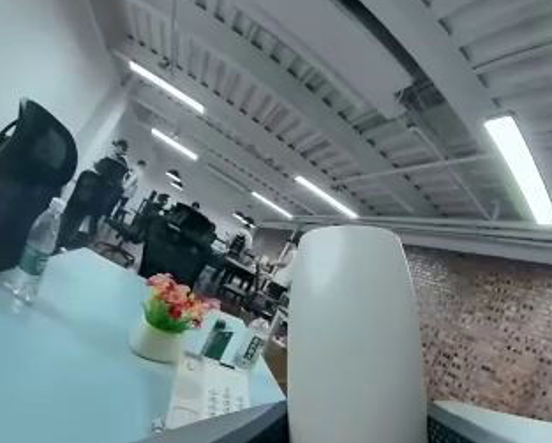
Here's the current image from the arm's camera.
When the handset at pixel <355, 436> and the surface at <353, 110> are compared by camera distance, the farther is the surface at <353, 110>.
The range from the camera to the surface at <427, 94> is 205 centimetres.
The scene depth at the surface at <369, 412> is 8 centimetres.
Seen from the camera, the surface at <501, 396> lies at a depth of 167 centimetres.
